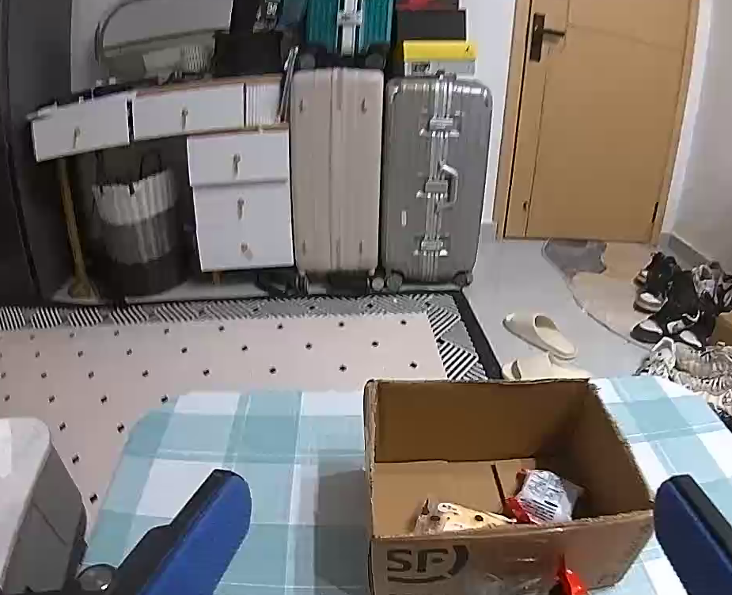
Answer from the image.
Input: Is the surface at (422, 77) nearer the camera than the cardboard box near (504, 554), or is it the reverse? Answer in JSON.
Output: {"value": "cardboard box near (504, 554)"}
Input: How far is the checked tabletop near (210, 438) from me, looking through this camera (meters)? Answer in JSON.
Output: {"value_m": 0.60}
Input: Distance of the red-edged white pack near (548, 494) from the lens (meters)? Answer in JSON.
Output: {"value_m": 0.46}
